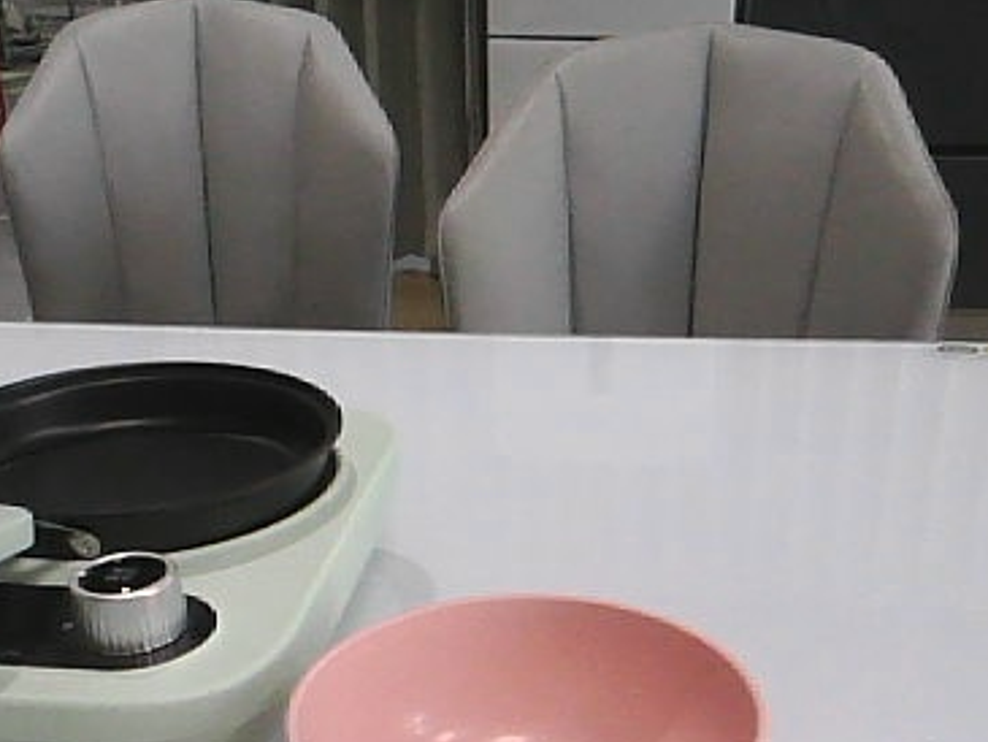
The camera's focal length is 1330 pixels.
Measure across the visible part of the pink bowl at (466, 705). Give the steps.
Actual span: about 13.1 cm
Edge pixels: (288, 732), (761, 704)
Span in the image = sqrt((761 - 288)^2 + (732 - 704)^2) = 474 px
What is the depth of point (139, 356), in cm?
86.6
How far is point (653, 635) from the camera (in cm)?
41.7
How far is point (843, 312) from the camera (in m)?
1.244
